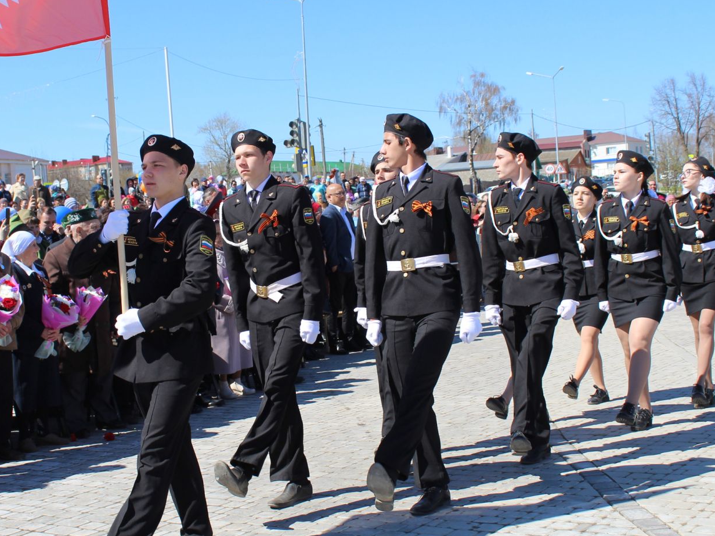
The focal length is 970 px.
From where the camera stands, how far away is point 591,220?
8.94m

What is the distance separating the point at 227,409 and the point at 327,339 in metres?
3.83

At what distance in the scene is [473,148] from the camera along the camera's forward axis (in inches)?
2988

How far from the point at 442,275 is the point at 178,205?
1.75m

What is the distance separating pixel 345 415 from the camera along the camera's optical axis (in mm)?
9192

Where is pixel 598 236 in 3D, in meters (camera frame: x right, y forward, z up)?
(2.10, 8.69, 0.28)

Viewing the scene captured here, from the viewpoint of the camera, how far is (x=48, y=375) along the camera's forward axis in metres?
8.55

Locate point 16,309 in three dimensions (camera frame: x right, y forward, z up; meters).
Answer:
(-2.77, 7.73, -0.34)

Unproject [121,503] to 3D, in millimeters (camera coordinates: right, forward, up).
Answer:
(-1564, 6358, -1558)

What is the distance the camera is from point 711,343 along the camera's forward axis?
9.02m

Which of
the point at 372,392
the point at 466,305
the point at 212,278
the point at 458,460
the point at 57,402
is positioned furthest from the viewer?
the point at 372,392

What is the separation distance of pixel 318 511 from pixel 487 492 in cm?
113

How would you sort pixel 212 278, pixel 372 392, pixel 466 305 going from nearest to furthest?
pixel 212 278
pixel 466 305
pixel 372 392

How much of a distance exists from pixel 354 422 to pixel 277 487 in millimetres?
2153

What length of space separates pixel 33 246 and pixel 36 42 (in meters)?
3.41

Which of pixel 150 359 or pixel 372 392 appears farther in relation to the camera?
pixel 372 392

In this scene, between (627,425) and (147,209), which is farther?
(627,425)

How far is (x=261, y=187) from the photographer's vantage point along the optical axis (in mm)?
6573

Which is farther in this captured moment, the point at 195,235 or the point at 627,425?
the point at 627,425

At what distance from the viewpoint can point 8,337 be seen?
781 centimetres

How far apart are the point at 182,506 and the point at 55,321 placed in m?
3.82

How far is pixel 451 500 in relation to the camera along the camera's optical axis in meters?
6.21

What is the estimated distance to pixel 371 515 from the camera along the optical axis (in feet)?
19.4
